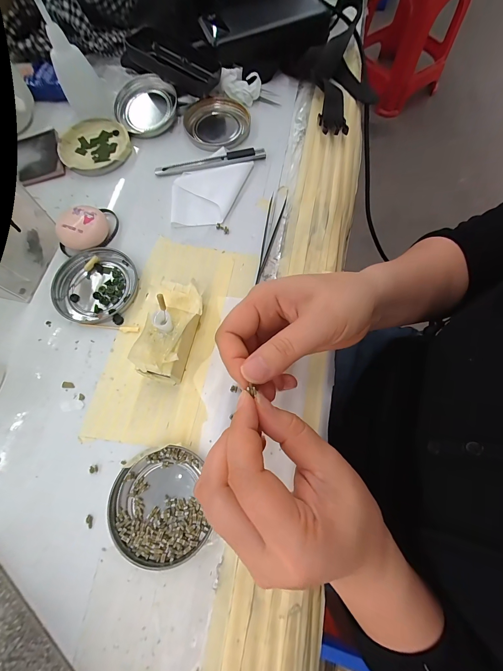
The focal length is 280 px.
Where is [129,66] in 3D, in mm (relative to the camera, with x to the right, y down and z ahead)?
(-153, -336, 352)

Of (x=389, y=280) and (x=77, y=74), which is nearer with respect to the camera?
(x=389, y=280)

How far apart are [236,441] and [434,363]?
21.9 centimetres

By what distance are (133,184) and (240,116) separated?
0.525ft

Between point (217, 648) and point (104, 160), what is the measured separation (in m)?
0.46

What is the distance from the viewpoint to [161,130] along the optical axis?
1.106 feet

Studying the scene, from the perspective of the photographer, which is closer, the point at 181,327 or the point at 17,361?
the point at 181,327

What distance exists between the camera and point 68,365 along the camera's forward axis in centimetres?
25.4

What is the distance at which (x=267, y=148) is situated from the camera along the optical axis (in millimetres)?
331

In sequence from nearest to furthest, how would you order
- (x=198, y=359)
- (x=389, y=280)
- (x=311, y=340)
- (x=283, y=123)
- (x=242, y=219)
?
(x=311, y=340) → (x=389, y=280) → (x=198, y=359) → (x=242, y=219) → (x=283, y=123)

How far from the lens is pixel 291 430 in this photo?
153mm

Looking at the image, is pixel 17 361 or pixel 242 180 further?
pixel 242 180

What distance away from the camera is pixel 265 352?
16.2cm

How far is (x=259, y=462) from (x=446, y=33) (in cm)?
223.9

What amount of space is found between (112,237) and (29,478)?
23.0 cm

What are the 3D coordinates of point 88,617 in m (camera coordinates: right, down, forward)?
(-0.115, 0.198, 0.197)

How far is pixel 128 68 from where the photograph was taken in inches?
13.99

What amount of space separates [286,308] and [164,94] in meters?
0.35

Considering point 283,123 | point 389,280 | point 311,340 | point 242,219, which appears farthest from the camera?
point 283,123

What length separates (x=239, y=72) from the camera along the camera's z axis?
343 millimetres

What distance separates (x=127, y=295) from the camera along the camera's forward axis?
10.76 inches

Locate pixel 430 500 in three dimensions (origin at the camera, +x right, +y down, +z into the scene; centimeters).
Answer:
(12.0, 11.0, 18.8)

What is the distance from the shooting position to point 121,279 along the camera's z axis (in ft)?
0.92
